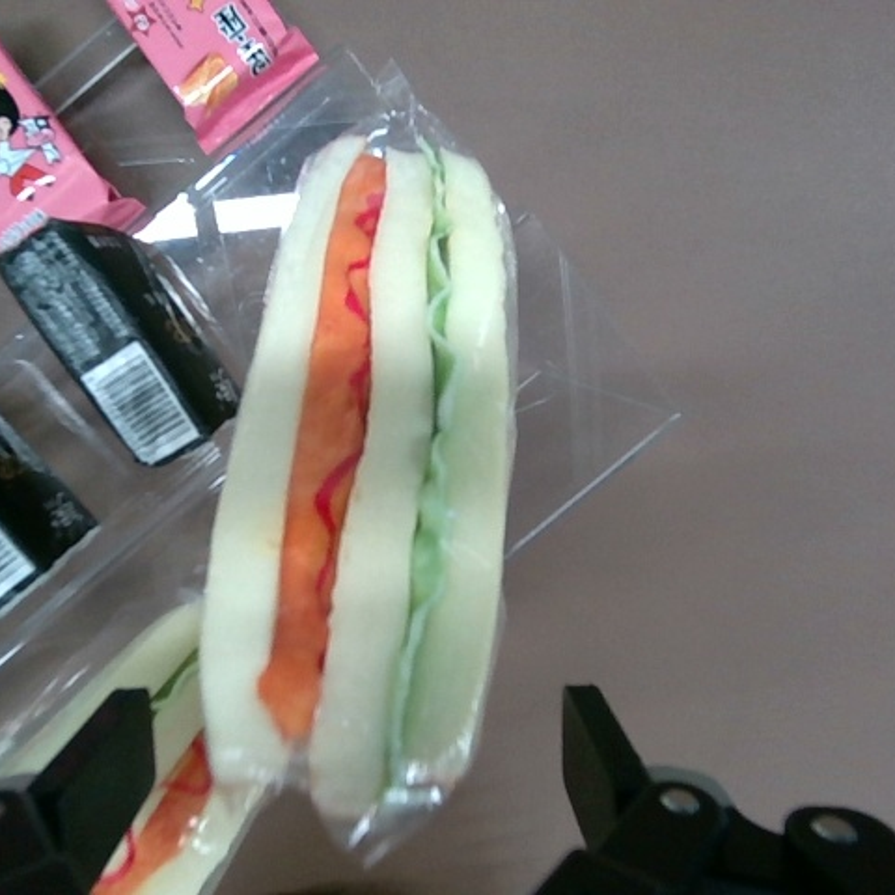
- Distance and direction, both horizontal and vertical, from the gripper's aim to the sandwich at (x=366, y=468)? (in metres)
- Right: 0.002 meters, up: 0.052 meters.
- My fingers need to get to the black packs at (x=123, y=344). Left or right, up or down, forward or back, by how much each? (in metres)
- Left: 0.071 meters, up: 0.076 meters, forward: 0.057 meters.
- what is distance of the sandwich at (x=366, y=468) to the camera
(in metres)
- Roughly 0.133 meters.
